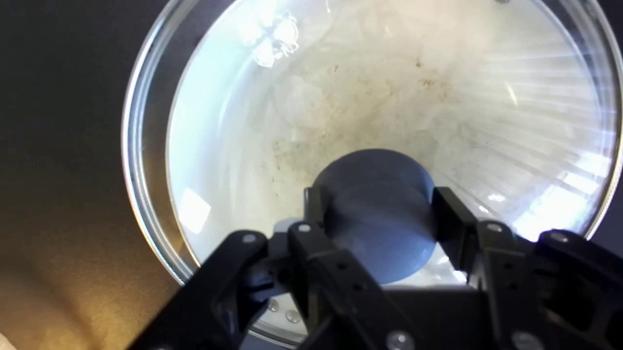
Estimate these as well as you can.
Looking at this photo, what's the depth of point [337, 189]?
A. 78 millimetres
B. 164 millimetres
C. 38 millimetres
B
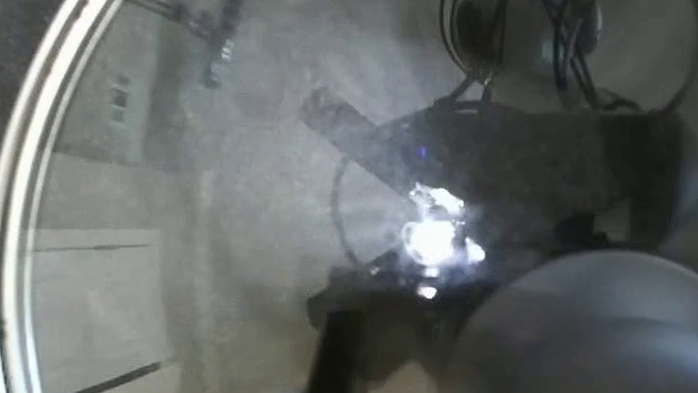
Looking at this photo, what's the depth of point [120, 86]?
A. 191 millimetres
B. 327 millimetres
A
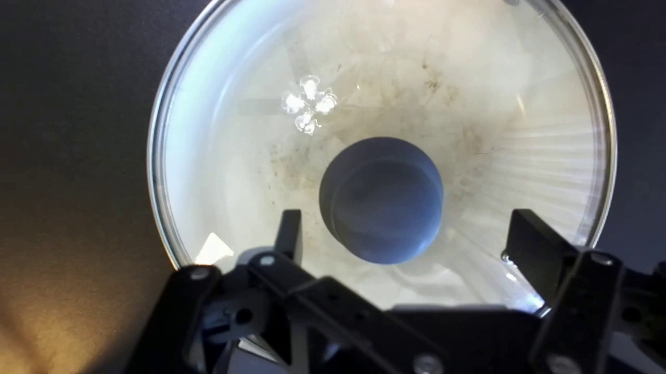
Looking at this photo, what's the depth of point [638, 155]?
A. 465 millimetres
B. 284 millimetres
B
